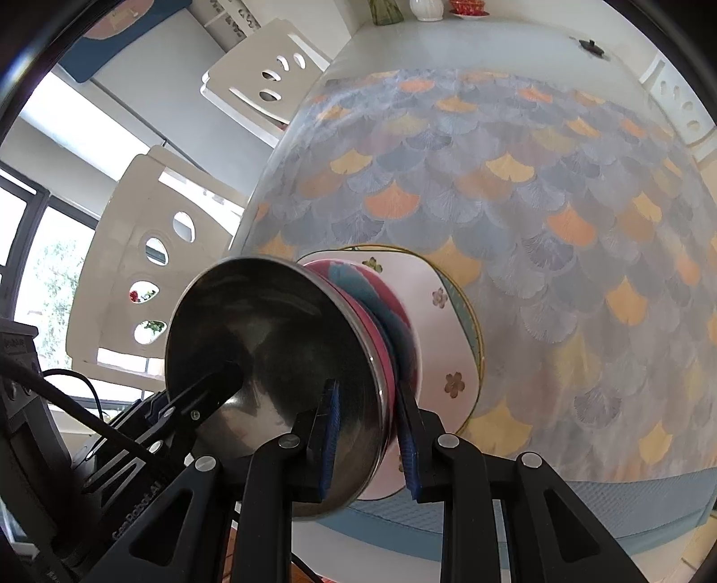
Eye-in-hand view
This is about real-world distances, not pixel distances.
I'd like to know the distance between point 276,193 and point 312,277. About 28.2 cm
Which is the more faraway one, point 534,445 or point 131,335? Point 131,335
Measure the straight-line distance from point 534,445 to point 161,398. About 27.2 cm
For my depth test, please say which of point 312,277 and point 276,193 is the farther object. Point 276,193
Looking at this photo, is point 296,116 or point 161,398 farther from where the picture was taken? Point 296,116
